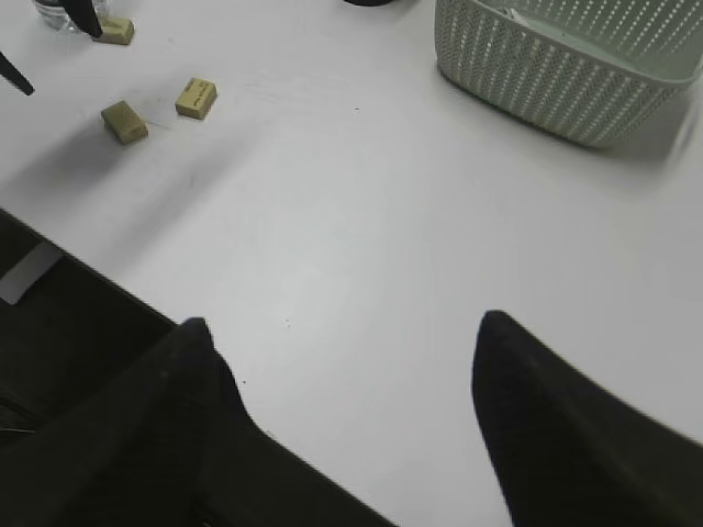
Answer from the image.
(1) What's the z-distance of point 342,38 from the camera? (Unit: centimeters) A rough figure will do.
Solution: ~49 centimeters.
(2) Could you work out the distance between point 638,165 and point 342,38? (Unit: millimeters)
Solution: ~277 millimeters.
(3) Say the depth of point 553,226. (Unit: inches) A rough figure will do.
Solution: ~16 inches.
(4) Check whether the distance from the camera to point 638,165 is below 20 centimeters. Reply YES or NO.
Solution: NO.
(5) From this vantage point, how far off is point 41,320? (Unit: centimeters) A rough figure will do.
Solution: ~106 centimeters.
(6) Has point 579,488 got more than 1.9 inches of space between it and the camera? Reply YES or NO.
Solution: YES.
